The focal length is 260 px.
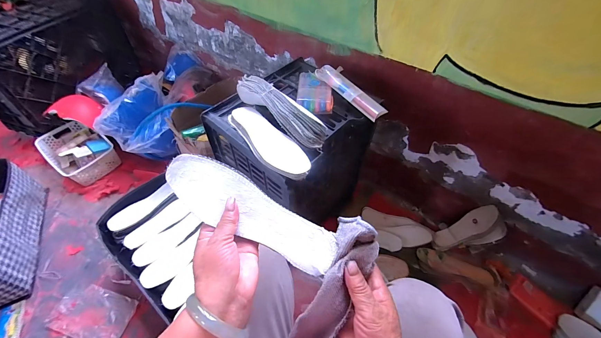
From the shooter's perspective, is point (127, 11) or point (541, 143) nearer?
point (541, 143)

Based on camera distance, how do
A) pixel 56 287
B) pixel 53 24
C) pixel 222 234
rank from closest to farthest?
pixel 222 234 → pixel 56 287 → pixel 53 24

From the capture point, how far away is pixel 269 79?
2.216ft

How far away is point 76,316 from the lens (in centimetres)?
75.1

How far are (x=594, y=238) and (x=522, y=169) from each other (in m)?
0.27

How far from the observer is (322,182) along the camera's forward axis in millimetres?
686

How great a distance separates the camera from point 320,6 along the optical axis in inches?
27.52

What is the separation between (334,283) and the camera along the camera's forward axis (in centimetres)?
28.2

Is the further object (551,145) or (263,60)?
(263,60)

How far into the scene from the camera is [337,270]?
285 millimetres

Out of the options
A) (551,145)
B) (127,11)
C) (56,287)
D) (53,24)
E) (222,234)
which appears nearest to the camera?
(222,234)

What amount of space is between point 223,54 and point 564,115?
107.2 cm

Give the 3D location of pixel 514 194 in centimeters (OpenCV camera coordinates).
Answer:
(59.5, 7.1, 73.4)

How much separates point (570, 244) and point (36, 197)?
1.68 metres

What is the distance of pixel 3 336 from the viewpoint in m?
0.72

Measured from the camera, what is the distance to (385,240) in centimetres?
88.8

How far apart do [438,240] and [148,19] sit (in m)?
1.54

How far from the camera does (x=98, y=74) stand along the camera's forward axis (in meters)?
1.09

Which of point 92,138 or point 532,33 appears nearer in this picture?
point 532,33

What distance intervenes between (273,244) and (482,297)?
2.570 ft

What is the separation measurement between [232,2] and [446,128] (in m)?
0.77

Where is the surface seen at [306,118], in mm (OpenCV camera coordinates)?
(12, -97, 505)

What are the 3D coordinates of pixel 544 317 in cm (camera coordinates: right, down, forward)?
(70.9, 43.1, 76.7)
